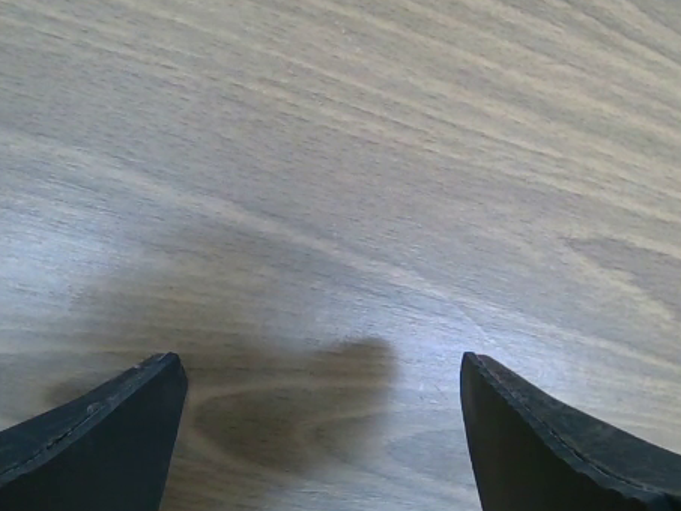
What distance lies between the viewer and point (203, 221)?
0.518 ft

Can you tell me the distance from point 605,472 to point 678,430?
0.514ft

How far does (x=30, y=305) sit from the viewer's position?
144 millimetres

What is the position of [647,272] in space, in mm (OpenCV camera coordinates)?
(105, 6, 200)

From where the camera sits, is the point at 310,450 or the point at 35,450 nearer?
the point at 35,450

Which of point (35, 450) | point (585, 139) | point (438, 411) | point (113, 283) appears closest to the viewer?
point (35, 450)

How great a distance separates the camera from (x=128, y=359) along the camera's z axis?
0.149 metres

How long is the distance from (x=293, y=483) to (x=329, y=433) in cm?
1.7

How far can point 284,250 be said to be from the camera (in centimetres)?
16.4

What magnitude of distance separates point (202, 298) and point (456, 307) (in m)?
0.075

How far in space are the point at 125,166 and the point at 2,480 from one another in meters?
0.098

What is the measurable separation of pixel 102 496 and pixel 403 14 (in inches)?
5.99

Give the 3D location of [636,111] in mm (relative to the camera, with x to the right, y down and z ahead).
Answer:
(102, -49, 204)

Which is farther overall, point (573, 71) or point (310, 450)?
point (573, 71)

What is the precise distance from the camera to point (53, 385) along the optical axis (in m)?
0.144

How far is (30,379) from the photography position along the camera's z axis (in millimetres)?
142

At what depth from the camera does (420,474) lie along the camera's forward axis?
170 mm

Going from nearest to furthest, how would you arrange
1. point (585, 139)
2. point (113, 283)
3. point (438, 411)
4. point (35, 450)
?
point (35, 450)
point (113, 283)
point (438, 411)
point (585, 139)

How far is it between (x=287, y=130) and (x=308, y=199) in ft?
0.065

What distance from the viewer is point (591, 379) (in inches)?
7.51

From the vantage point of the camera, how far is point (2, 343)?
0.141 metres

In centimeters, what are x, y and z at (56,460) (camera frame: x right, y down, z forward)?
(-4.1, 3.0, 8.3)

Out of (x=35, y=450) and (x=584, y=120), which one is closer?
(x=35, y=450)
